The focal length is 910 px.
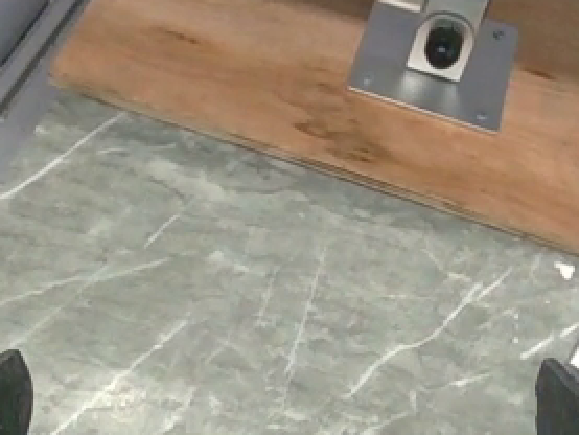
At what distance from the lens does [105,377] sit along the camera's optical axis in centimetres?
45.7

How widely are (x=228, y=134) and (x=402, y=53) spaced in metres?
0.131

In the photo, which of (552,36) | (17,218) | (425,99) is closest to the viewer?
(17,218)

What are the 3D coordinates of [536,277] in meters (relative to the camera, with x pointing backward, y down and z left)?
(-0.525, 0.035, -0.145)

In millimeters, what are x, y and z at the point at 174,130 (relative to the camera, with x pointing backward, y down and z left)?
(-553, -52, 69)

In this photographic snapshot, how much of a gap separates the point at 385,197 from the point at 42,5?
0.271m

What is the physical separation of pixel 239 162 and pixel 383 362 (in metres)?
0.151

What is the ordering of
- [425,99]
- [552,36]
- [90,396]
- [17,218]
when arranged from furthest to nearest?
[552,36]
[425,99]
[17,218]
[90,396]

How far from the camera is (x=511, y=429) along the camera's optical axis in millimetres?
467

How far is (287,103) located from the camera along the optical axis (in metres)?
0.560

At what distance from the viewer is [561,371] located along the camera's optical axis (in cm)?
13.5

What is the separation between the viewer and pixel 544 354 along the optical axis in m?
0.496

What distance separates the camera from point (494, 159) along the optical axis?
1.823 feet

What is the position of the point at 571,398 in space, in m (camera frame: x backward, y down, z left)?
(-0.126, 0.026, -0.040)

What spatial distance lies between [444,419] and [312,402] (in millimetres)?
70

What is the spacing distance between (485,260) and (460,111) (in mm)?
102

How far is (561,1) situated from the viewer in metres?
0.647

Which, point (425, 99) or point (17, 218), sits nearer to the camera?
point (17, 218)

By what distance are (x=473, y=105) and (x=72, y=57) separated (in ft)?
0.822

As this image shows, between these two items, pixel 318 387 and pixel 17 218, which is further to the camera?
pixel 17 218

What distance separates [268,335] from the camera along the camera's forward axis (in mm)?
481

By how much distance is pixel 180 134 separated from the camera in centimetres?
55.2

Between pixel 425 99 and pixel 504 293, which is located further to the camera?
pixel 425 99
